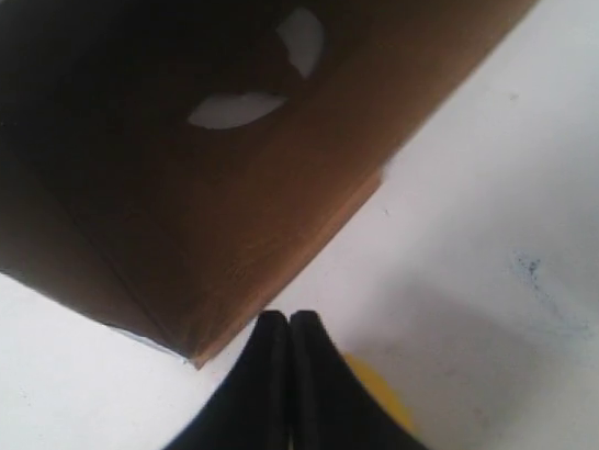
the point at (503, 360) depth ... 17 cm.
straight-line distance the point at (127, 285) to the point at (224, 310) ... 5 cm.
depth order the point at (127, 285) vs the point at (227, 427) - farther ... The point at (127, 285).
the point at (224, 310) depth from viewpoint ... 20 cm.
the point at (302, 177) camera depth ... 23 cm.
spatial distance the point at (302, 177) to the point at (227, 427) ... 16 cm.
sensor-to-point at (537, 47) distance ... 23 cm.
